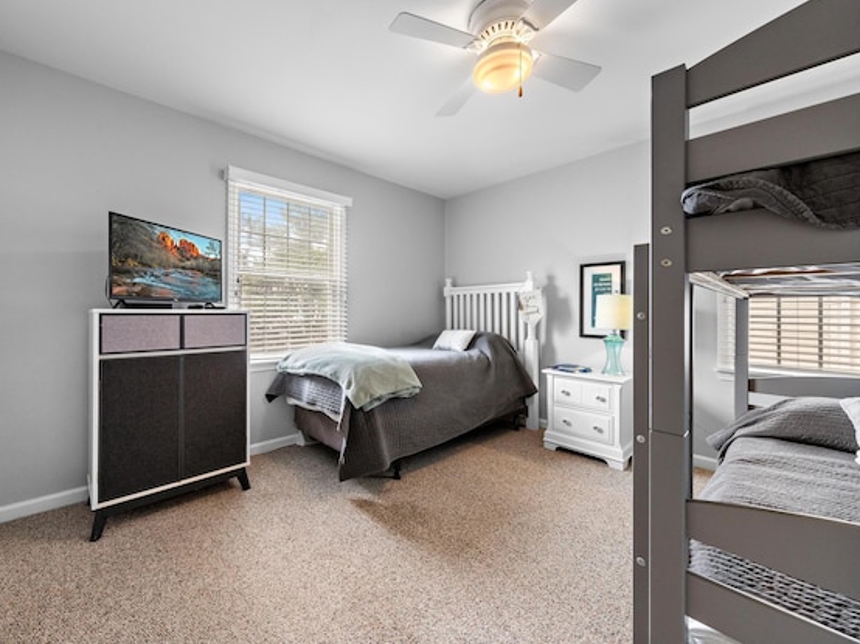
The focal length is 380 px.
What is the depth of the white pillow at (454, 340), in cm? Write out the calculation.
Endpoints: (432, 347), (476, 331)
True size: about 43.4 cm
Size in pixels = sqrt((476 - 432)^2 + (347 - 331)^2) = 47 px
Distance from the camera = focal length * true size / size in pixels = 380 * 43.4 / 47 = 350.9 cm
